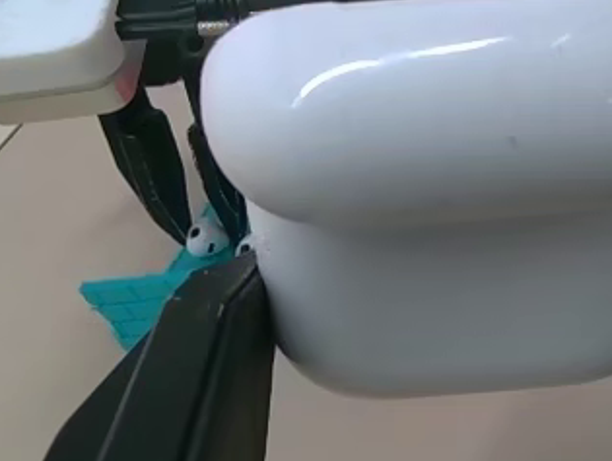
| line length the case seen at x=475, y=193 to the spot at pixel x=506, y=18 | 0.6 in |
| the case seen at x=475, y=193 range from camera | 2.7 in |
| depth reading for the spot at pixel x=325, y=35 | 2.8 in |
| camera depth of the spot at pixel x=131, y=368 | 2.9 in |
